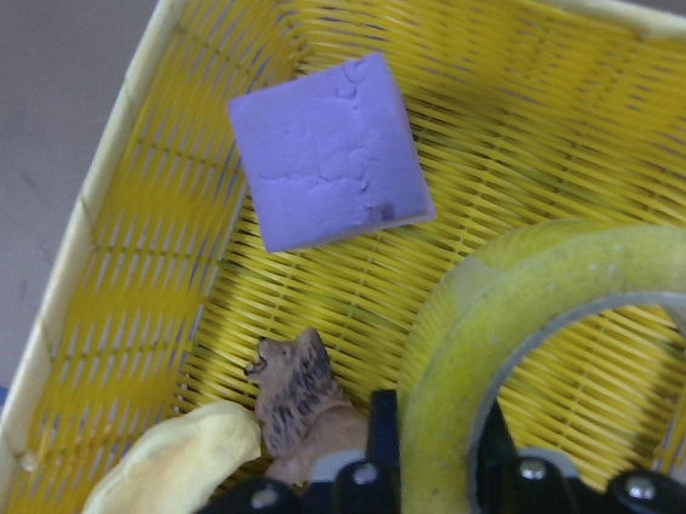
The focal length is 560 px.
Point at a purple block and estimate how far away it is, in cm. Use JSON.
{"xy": [324, 137], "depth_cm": 19.7}
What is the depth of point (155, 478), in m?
0.22
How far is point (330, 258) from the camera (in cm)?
25.4
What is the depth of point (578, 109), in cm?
23.2
